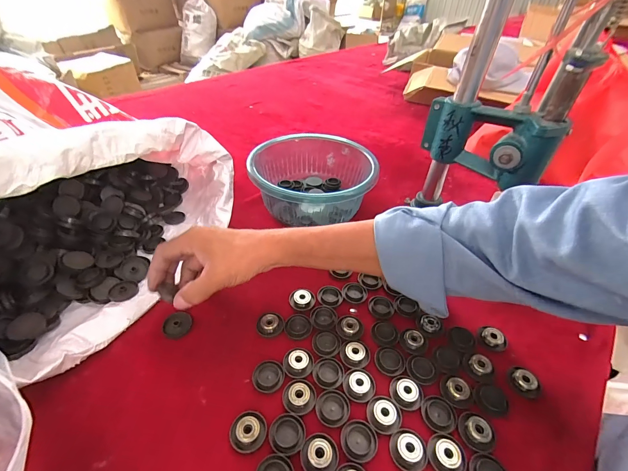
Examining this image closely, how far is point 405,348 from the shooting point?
357 millimetres

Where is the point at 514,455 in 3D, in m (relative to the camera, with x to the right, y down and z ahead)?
(0.186, 0.204, 0.284)

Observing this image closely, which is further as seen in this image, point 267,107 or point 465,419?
point 267,107

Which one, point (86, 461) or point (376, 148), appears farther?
point (376, 148)

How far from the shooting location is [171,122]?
0.440m

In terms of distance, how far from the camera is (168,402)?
307mm

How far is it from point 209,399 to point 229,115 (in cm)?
78.2

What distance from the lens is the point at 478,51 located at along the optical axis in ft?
1.220

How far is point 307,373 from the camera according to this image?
0.329m

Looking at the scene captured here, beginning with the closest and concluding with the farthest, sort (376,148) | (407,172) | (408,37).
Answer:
(407,172) < (376,148) < (408,37)

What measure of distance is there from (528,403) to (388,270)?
196 mm

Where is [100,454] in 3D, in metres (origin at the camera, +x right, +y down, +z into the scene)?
(-0.190, 0.195, 0.274)

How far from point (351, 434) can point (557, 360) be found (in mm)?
258

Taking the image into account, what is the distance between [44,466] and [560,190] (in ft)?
1.706

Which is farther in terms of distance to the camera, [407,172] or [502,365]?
[407,172]

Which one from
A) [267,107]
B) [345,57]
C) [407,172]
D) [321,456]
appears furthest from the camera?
[345,57]

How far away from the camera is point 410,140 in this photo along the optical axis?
2.662 feet

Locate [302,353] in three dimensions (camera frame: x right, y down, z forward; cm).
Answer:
(-1.3, 13.0, 34.0)

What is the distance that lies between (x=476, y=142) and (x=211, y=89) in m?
0.829

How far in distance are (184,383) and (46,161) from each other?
10.27 inches

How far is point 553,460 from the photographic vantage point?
0.280 meters

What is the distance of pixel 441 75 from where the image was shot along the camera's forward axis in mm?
912

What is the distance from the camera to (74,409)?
11.58 inches
